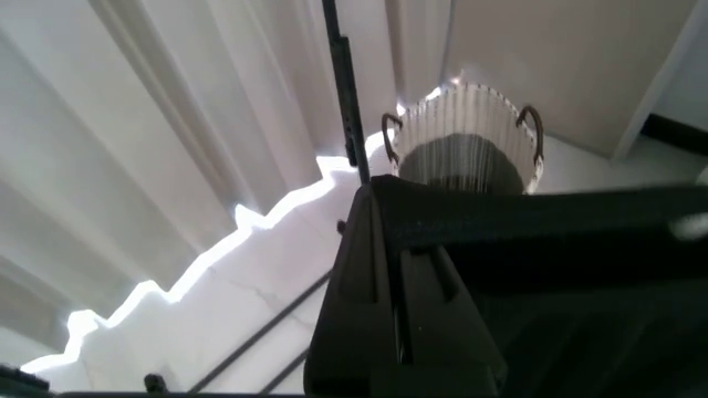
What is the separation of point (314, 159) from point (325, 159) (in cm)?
7.7

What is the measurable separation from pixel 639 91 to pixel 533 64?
359 mm

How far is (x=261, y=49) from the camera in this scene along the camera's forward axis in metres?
0.951

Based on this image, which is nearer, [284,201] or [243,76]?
[243,76]

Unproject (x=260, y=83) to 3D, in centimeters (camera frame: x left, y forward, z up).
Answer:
(25.4, 100.1, 33.3)

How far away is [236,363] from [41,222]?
0.605 m

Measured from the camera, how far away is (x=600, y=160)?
52.89 inches

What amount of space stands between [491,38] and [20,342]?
186.6 centimetres

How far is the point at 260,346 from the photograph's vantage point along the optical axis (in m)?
1.045

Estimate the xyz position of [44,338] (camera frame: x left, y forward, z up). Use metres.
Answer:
(0.882, 1.024, -0.393)

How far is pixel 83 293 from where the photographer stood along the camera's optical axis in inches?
40.47

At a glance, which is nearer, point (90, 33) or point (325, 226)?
point (90, 33)

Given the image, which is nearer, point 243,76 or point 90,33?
point 90,33

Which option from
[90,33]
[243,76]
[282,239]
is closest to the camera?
[90,33]

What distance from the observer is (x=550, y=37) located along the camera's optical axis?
127.7 cm

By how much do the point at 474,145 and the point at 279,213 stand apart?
0.726 m

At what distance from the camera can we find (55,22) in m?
0.671

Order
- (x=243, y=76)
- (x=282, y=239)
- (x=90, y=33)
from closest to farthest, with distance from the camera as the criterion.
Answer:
1. (x=90, y=33)
2. (x=243, y=76)
3. (x=282, y=239)

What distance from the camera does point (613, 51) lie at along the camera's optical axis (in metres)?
1.160

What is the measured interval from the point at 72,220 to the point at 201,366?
521 mm

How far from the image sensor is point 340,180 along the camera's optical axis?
1.427 meters

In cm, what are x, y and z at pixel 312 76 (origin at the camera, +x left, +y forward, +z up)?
(12.1, 112.2, 39.4)

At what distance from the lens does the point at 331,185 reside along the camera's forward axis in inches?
55.88
